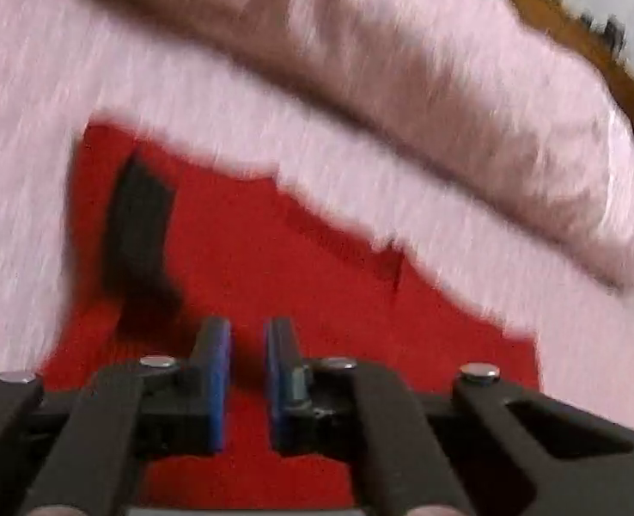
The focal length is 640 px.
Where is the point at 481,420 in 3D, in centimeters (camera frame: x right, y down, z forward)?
(2.4, 2.4, 9.0)

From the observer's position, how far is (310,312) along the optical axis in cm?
45.0

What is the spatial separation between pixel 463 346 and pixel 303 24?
0.357 m

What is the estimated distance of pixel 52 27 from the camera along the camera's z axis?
48.3 cm

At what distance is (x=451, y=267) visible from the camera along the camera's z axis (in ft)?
2.242

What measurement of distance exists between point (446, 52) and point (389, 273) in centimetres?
29.8

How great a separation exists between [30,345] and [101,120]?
0.573ft

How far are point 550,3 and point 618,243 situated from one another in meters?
1.821

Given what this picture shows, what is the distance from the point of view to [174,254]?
391 mm

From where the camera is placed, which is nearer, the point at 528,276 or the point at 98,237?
the point at 98,237

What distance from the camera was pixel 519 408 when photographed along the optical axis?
0.095m

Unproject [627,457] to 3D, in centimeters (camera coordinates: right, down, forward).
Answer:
(4.0, 2.6, 7.3)

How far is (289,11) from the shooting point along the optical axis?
62.0 cm

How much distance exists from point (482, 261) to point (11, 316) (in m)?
0.574

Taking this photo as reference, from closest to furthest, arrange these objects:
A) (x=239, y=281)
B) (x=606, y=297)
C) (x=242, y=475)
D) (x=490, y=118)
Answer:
(x=242, y=475), (x=239, y=281), (x=490, y=118), (x=606, y=297)

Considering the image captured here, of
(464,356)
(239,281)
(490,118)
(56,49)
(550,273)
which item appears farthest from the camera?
(550,273)

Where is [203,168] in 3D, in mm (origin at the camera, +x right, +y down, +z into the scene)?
(-86, -67, 478)

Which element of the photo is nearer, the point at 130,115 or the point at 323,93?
the point at 130,115

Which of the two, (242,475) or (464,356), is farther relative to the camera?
(464,356)

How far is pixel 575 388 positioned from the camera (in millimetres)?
693

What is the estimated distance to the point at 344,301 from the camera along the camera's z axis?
0.493m

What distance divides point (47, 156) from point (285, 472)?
244 mm

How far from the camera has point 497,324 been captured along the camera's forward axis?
2.055ft
